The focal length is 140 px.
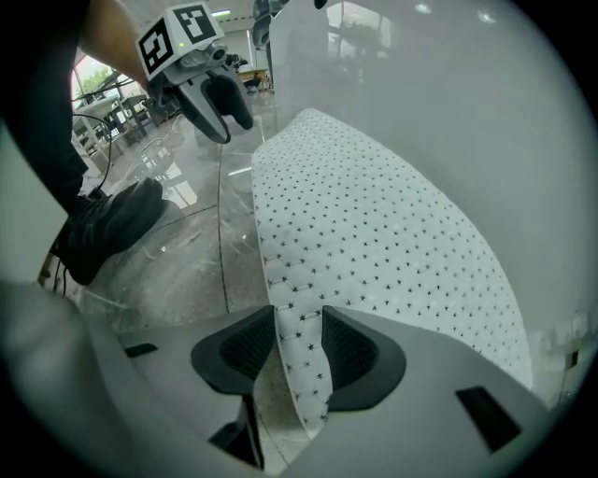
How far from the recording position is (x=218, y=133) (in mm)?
147

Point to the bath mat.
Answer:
(374,233)

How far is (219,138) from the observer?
15.2 cm

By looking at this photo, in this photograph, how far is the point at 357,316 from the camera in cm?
6.5

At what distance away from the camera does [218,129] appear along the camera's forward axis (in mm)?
145
